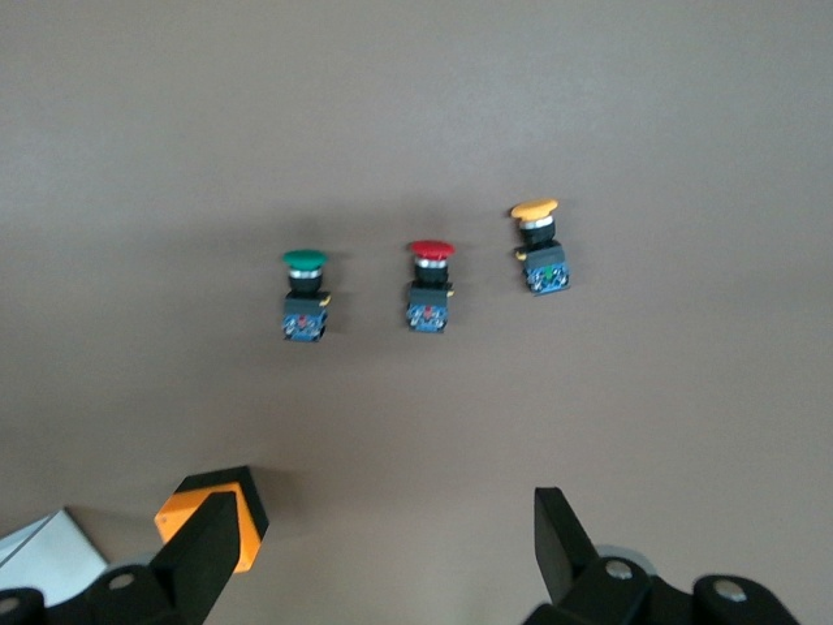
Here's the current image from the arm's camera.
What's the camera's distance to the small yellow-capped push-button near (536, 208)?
420mm
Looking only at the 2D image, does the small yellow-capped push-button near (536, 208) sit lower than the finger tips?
no
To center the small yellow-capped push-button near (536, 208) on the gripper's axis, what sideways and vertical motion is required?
right: 111mm, up: 117mm
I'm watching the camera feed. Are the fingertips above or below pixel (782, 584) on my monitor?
above
